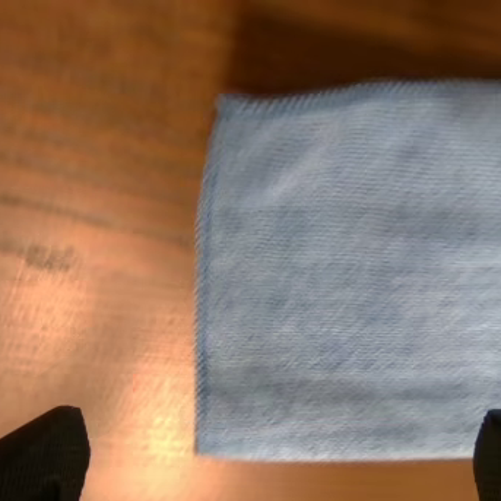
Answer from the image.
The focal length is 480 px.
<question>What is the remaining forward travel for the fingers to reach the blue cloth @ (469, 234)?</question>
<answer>approximately 0.107 m</answer>
